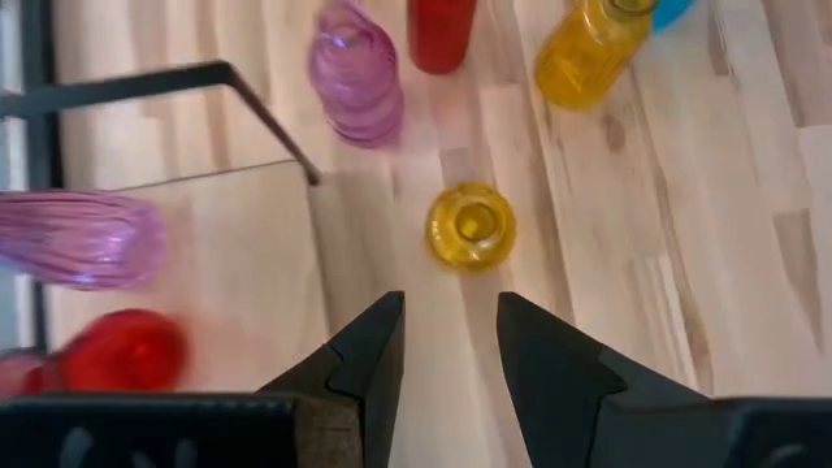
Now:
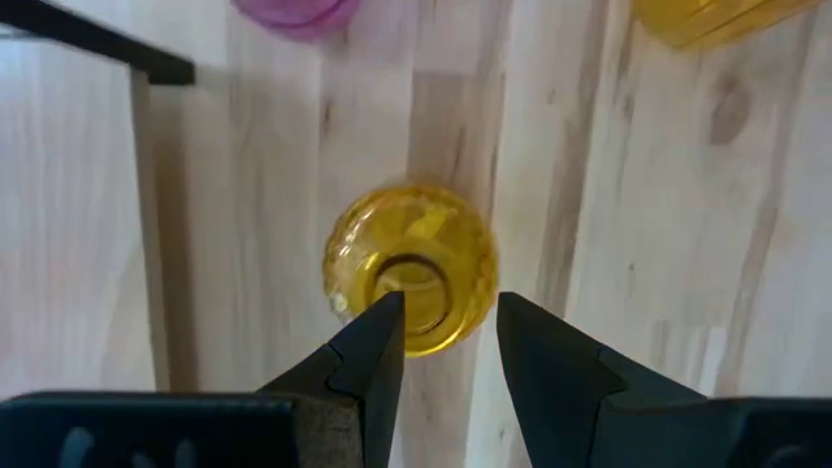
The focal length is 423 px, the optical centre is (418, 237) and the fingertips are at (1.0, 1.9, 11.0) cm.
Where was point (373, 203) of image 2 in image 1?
[440, 202]
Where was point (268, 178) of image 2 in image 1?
[367, 227]
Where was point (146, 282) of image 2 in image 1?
[321, 284]
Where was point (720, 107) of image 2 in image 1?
[608, 133]
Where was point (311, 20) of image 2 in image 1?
[379, 135]
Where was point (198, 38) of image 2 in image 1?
[320, 158]
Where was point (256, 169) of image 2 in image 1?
[360, 223]
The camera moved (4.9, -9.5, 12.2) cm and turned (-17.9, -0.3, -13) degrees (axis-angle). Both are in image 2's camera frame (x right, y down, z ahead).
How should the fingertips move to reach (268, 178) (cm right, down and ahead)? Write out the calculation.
In image 1: (367, 227)
Lens distortion: small
Corrected for the turn = (367, 227) rotated by (17.9, 0.3, 13) degrees = (386, 78)
Shift in x = 386 − 268 = 118 px
Pixels from centre = 386 − 418 = -32 px
Depth = (focal length × move right − pixels from centre × move ahead) / shift = (423 × 4.9 − (-32) × 12.2) / 118 = (2072.7 − (-390.4)) / 118 = 2463.1 / 118 = 20.9 cm
Right of the camera = (x − centre x) × depth / focal length = (268 − 418) × 20.9 / 423 = -7.4 cm
Down from the camera = (y − centre y) × depth / focal length = (178 − 237) × 20.9 / 423 = -2.9 cm
Offset = (right, down, depth) − fingertips = (-7.4, -2.9, 20.9) − (1.0, 1.9, 11.0) = (-8.4, -4.8, 9.9) cm
Is that point where the fingertips would close? no
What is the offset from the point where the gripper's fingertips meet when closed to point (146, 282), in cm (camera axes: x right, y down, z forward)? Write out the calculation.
In image 1: (321, 284)
Lens distortion: small
Corrected for the turn = (321, 284) rotated by (17.9, 0.3, 13) degrees = (328, 128)
Shift in x = 328 − 146 = 182 px
Pixels from centre = 328 − 418 = -90 px
Depth = (focal length × move right − pixels from centre × move ahead) / shift = (423 × 4.9 − (-90) × 12.2) / 182 = (2072.7 − (-1098)) / 182 = 3170.7 / 182 = 17.4 cm
Right of the camera = (x − centre x) × depth / focal length = (146 − 418) × 17.4 / 423 = -11.2 cm
Down from the camera = (y − centre y) × depth / focal length = (282 − 237) × 17.4 / 423 = 1.9 cm
Offset = (right, down, depth) − fingertips = (-11.2, 1.9, 17.4) − (1.0, 1.9, 11.0) = (-12.2, 0.0, 6.4) cm
Is that point where the fingertips would close? no
